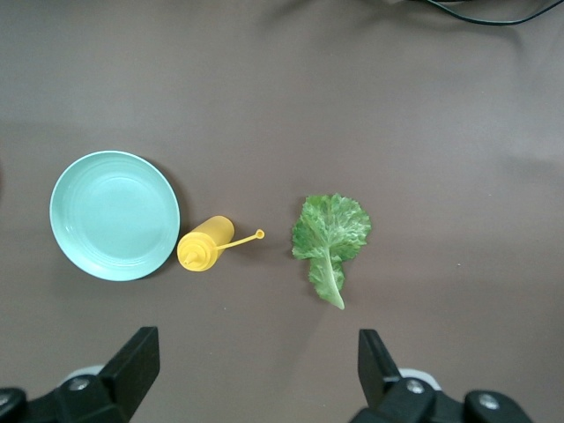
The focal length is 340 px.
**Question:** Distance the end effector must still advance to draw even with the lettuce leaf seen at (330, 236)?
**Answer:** roughly 35.3 centimetres

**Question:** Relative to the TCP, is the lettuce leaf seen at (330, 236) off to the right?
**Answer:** yes

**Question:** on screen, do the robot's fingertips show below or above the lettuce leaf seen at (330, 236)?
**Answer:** below

